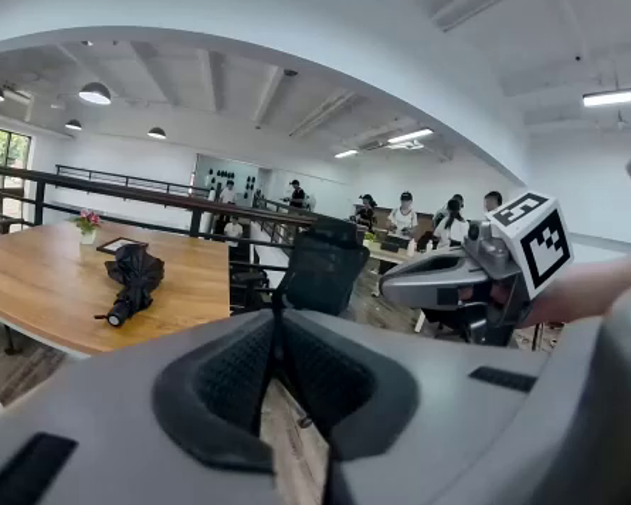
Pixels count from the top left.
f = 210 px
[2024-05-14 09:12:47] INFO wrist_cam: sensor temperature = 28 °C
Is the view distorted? Yes, with wide-angle curving.
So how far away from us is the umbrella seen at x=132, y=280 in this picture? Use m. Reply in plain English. About 0.45 m from the camera.
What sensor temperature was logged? 28 °C
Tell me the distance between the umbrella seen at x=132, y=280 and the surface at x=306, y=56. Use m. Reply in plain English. Somewhere around 1.71 m.
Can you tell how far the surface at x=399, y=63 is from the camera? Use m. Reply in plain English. It's about 1.43 m away.
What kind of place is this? It is a large indoor room with white walls, tables and several people in the background.
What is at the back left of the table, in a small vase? Pink flowers with green leaves.
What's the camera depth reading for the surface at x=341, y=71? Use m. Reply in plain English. The surface at x=341, y=71 sits about 1.27 m away.
